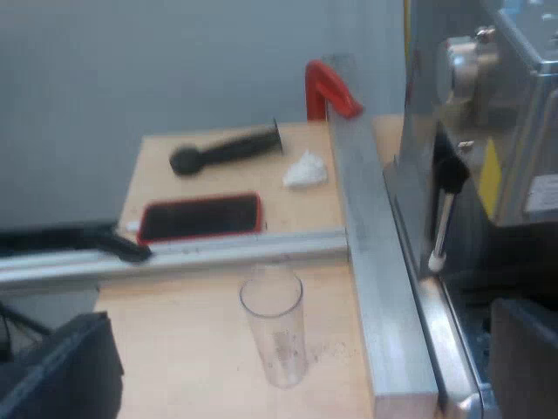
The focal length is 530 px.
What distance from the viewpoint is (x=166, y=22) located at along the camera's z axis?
1063 millimetres

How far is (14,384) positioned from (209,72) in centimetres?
111.4

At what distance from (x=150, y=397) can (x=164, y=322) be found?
0.270ft

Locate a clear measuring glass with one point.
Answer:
[272, 327]

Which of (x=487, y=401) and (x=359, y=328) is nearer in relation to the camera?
(x=487, y=401)

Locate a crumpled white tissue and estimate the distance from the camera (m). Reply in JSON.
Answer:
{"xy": [305, 170], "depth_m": 0.669}

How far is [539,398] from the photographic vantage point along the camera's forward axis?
9.8 centimetres

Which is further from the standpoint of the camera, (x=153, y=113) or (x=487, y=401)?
(x=153, y=113)

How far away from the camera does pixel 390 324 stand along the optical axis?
1.522 ft

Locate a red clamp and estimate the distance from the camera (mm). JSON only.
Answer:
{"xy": [330, 89], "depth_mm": 708}

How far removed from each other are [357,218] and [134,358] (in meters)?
0.266

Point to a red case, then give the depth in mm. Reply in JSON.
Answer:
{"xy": [200, 216], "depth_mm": 635}

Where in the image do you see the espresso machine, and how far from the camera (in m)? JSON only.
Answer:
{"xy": [497, 131], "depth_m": 0.282}

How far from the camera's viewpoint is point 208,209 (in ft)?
2.105

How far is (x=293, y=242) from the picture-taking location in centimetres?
57.7

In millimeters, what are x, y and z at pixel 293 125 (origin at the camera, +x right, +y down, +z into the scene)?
(11, -144, 777)

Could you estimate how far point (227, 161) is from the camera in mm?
723

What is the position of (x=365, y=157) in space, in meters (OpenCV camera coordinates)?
(0.095, -0.078, 0.630)

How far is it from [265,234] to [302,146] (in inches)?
7.85

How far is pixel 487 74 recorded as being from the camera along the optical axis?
0.945ft

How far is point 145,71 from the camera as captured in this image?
45.35 inches

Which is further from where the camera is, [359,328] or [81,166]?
[81,166]
